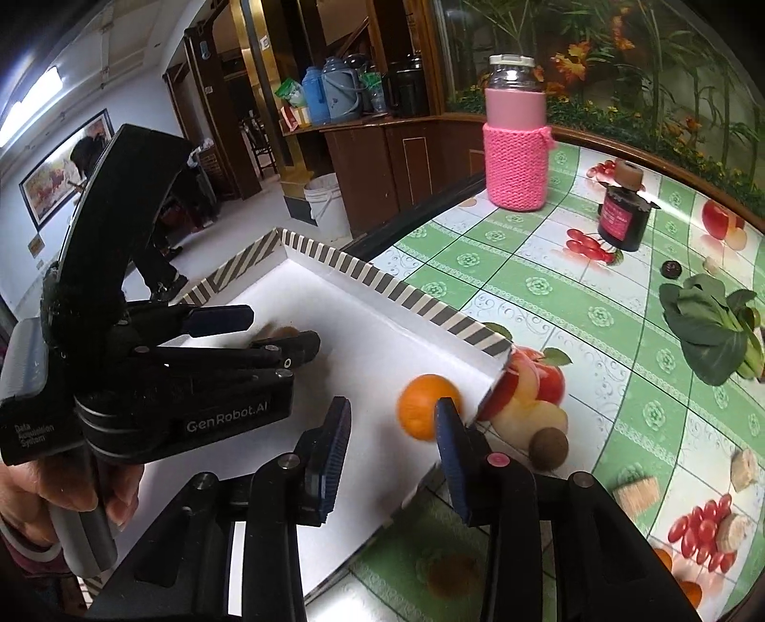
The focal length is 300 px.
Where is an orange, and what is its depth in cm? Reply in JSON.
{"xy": [426, 405], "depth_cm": 13.8}
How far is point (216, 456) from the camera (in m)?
0.152
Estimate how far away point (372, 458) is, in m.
0.145
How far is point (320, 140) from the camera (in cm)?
157.9
